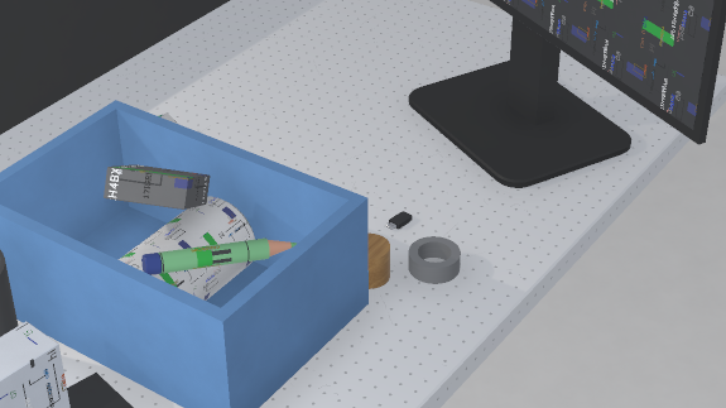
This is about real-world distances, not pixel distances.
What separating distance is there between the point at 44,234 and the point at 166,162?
192 millimetres

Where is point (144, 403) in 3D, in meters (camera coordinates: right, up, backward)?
(-0.185, -0.169, -1.111)

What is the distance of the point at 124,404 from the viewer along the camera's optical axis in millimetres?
1067

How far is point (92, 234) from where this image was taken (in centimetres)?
130.1

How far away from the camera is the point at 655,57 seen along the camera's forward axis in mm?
1214

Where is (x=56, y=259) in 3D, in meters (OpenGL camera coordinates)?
(-0.261, -0.047, -1.109)

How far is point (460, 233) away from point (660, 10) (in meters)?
0.290

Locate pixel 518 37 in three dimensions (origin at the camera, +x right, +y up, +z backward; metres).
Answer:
(0.168, 0.181, -1.426)

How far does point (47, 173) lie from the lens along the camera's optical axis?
1219 millimetres

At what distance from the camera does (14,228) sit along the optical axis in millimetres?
1123

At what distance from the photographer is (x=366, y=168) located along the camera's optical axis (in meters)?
1.399

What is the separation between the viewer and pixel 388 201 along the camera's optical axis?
4.428ft

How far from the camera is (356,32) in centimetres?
164.9

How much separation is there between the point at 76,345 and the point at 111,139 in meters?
0.224

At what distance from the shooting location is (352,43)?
1625 mm
